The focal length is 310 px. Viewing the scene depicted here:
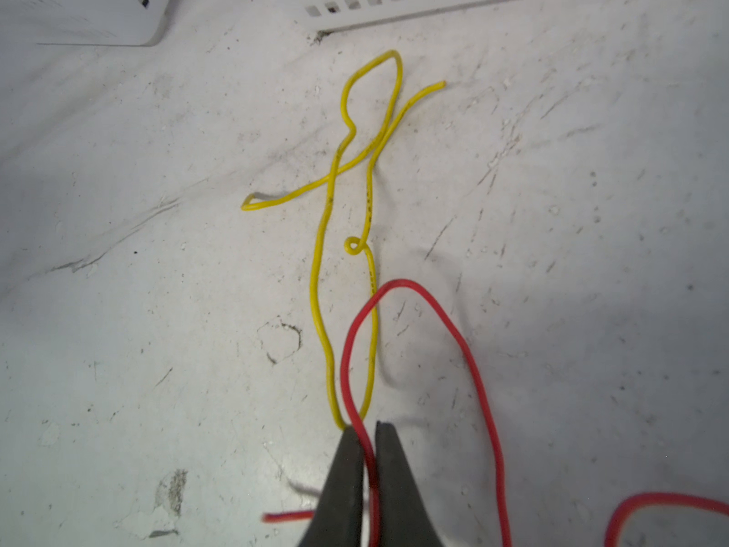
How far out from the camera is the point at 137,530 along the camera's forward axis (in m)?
0.155

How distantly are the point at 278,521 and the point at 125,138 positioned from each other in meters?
0.241

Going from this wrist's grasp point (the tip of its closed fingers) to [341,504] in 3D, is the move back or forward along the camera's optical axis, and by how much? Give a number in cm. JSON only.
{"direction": "back", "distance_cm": 3.0}

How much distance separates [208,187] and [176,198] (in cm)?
2.5

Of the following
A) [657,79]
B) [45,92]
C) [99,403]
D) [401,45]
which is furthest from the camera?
[45,92]

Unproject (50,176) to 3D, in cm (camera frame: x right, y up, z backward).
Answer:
(-24.2, 7.0, -23.6)

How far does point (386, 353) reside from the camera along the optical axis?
0.425 feet

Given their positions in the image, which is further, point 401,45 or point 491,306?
point 401,45

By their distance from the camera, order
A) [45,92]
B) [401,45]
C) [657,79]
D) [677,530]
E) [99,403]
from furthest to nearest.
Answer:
1. [45,92]
2. [99,403]
3. [401,45]
4. [657,79]
5. [677,530]

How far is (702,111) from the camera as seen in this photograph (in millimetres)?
107

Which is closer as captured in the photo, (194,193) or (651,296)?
(651,296)

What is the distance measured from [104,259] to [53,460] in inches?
4.39

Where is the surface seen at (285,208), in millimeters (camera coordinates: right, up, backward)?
(-41, 32, -159)

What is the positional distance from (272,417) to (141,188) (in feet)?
0.534

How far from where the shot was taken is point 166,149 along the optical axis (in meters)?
0.197

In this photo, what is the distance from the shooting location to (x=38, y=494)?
181 millimetres

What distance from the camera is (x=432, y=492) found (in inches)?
4.56

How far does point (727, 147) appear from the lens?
0.339 feet

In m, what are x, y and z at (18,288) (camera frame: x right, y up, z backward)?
(-0.249, -0.010, -0.223)

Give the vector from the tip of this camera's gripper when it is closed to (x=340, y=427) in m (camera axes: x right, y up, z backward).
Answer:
(-0.009, -0.011, -0.033)

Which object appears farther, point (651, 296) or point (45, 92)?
point (45, 92)

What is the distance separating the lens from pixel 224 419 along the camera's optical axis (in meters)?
0.150

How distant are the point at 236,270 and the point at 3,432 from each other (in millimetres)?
195

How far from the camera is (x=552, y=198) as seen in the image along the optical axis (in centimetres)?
11.9

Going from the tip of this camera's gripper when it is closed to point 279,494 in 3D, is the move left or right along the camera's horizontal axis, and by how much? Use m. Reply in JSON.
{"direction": "left", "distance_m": 0.036}

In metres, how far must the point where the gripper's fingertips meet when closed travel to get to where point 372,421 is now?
0.033

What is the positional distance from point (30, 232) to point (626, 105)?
1.216 ft
